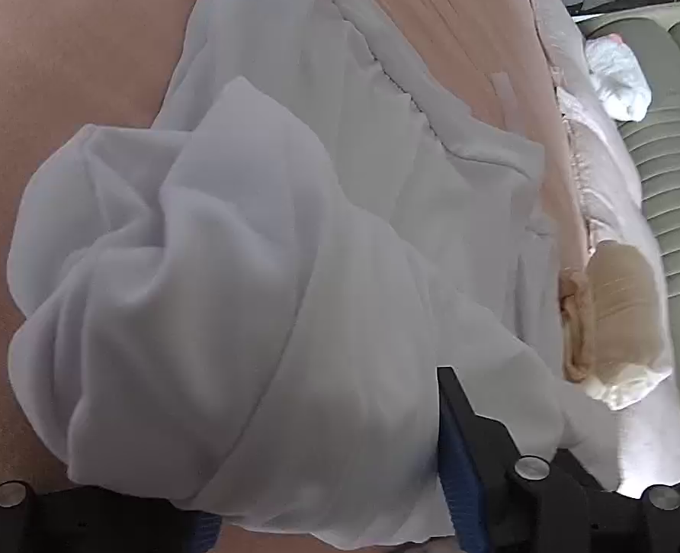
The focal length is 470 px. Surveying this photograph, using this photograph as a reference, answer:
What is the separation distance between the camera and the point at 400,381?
0.315 feet

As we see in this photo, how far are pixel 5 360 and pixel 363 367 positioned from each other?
7.3 cm

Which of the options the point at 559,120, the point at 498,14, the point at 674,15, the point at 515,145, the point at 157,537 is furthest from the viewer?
the point at 674,15

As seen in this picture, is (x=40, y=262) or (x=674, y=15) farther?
(x=674, y=15)

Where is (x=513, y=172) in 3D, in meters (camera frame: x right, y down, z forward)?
(0.103, -0.061, 0.261)

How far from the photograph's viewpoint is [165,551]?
0.065 m

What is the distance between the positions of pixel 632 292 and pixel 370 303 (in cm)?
35.0

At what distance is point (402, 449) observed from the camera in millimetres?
95

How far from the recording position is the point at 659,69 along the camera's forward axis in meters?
1.064

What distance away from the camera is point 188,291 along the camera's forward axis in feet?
0.217

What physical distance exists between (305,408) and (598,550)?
2.39 inches

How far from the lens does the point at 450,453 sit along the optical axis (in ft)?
0.311

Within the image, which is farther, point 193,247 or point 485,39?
point 485,39

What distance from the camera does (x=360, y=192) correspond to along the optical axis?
0.181 m

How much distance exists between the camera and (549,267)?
33.5 cm

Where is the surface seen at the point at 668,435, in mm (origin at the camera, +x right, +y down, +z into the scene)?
(498, 247, 556)

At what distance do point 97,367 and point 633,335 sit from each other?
0.389 metres

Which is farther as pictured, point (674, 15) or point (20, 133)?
point (674, 15)

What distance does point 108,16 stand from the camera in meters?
0.106

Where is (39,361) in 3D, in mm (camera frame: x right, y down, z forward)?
(-49, 14, 64)

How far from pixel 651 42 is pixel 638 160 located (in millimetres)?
506

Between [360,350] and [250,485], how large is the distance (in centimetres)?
3.3

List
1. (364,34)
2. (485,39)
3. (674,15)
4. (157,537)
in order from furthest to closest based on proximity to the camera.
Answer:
(674,15) → (485,39) → (364,34) → (157,537)
